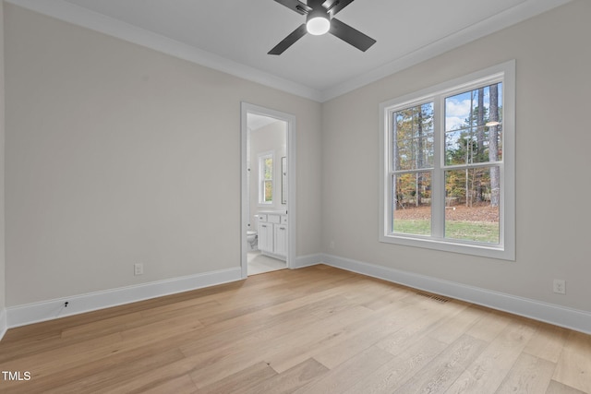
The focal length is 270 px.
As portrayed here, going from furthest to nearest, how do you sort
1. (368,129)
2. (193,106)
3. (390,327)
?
1. (368,129)
2. (193,106)
3. (390,327)

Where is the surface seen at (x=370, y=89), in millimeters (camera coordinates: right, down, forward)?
(1098, -1576, 4000)

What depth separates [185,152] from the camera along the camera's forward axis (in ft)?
10.8

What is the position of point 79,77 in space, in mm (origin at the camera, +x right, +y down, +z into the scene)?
(-2091, -1155, 2660)

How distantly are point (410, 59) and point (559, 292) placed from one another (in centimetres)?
293

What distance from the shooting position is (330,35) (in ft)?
10.1

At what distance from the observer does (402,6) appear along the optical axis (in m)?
2.59

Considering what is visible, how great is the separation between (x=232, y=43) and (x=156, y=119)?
1242 millimetres

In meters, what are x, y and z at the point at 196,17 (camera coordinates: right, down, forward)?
(-0.99, -1.79, 2.73)

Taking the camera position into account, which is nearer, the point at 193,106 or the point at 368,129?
the point at 193,106

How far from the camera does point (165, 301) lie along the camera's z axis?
298 centimetres

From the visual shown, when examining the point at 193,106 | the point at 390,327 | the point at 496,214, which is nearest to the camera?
the point at 390,327

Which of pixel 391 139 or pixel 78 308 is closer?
pixel 78 308

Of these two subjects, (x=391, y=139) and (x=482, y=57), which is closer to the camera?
(x=482, y=57)

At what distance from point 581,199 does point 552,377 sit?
1.49m

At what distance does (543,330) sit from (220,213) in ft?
11.3

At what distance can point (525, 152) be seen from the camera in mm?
2598

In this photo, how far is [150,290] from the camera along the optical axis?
3.05 meters

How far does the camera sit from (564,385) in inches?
64.4

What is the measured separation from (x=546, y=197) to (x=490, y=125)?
90 centimetres

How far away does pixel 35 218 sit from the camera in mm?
2459

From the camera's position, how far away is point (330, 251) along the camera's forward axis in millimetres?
4656

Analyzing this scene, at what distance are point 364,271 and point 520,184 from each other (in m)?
2.21
